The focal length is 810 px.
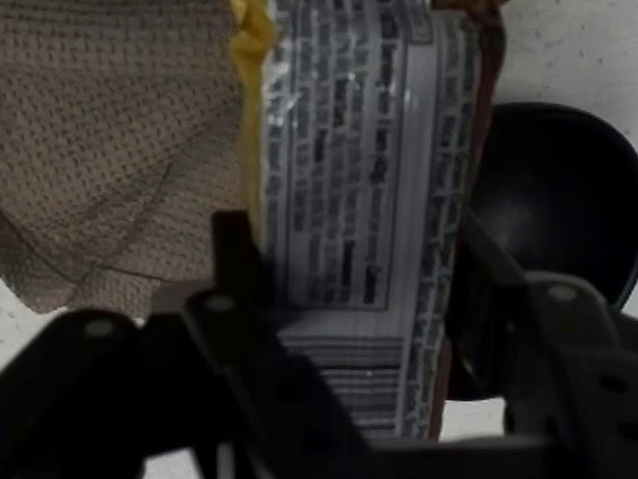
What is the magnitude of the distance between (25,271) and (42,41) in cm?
10.0

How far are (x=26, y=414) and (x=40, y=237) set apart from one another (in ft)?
0.72

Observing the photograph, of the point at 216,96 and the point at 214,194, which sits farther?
the point at 214,194

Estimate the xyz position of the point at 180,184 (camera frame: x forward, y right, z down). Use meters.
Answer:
(0.314, -0.054, -0.021)

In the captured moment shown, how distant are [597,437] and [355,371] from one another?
6.6 cm

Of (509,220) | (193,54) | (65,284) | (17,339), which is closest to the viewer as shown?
(193,54)

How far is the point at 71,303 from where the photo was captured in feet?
1.03

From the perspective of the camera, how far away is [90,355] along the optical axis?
11.0 cm

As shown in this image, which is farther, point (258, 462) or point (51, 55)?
point (51, 55)

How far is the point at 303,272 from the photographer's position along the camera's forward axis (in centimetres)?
14.5

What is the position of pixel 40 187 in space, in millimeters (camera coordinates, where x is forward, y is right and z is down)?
(287, -102, -19)

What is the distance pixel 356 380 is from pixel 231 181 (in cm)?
16.7

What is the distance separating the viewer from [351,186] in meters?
0.14

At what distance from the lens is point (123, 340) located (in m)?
0.12

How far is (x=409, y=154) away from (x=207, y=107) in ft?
0.48

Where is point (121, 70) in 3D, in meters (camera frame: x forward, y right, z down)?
(0.234, -0.059, -0.050)

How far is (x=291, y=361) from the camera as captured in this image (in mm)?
105

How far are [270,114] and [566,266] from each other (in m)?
0.25

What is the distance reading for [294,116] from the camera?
0.13 metres

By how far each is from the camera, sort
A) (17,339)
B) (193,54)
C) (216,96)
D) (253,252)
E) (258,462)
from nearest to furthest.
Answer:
(258,462) < (253,252) < (193,54) < (216,96) < (17,339)

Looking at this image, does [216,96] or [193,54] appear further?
[216,96]

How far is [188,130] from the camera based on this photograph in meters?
0.27

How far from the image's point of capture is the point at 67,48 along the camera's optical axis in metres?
0.23
